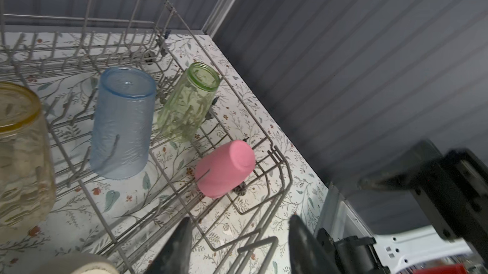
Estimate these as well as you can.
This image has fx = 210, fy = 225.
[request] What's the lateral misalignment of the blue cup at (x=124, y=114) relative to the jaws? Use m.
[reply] Left: 0.144 meters.
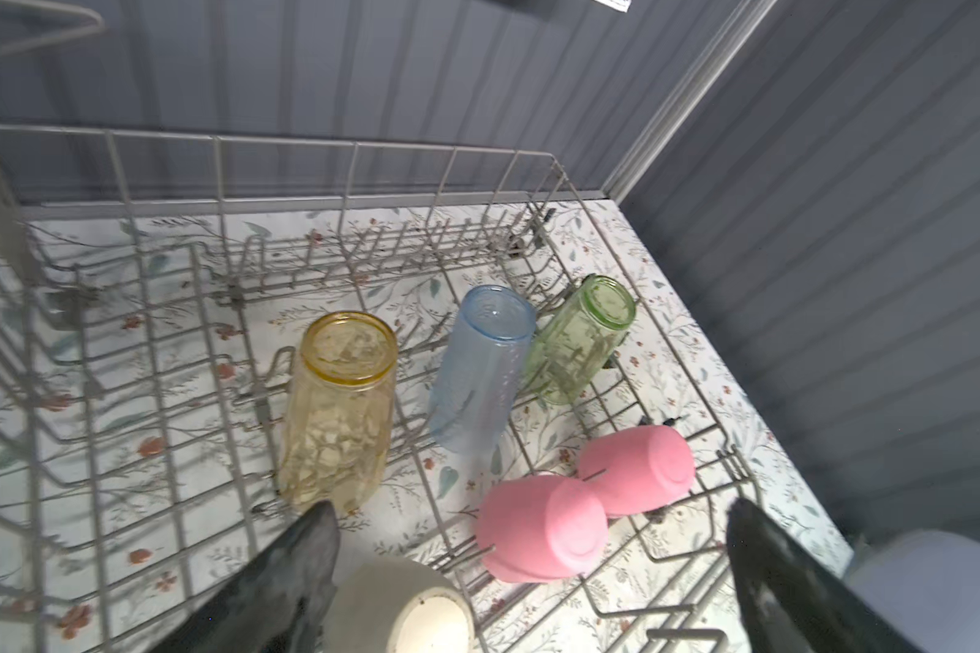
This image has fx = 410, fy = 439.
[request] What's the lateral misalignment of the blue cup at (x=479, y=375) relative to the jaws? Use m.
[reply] Left: 0.042 meters.
